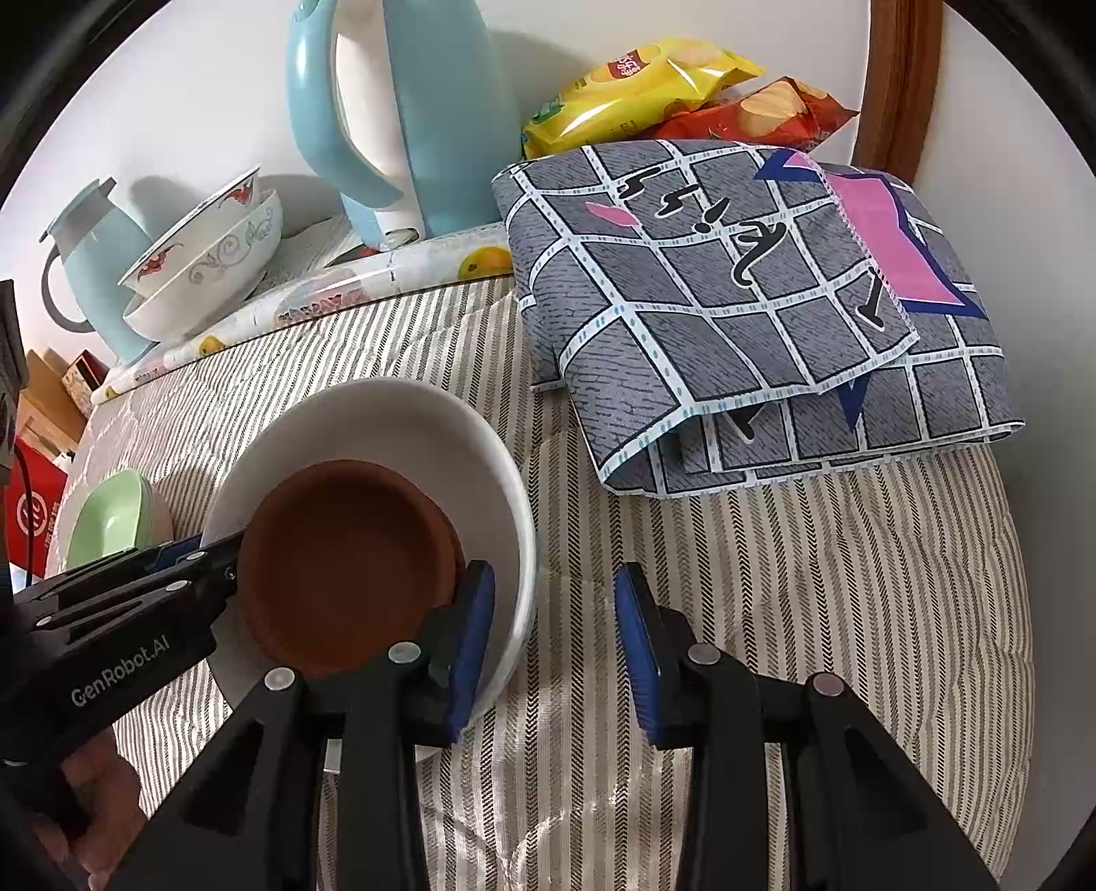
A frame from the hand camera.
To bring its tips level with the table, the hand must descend 2.4 cm.
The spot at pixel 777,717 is 7.5 cm above the table.
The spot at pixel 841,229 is 6.1 cm above the table.
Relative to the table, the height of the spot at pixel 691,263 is 4.6 cm.
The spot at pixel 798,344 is 3.1 cm above the table.
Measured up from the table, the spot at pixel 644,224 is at 5.3 cm.
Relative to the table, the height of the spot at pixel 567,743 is 0.0 cm.
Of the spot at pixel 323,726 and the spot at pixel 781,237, the spot at pixel 323,726 is higher.
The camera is 15.4 cm above the table.
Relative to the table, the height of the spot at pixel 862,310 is 3.8 cm.
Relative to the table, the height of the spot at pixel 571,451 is 0.0 cm.
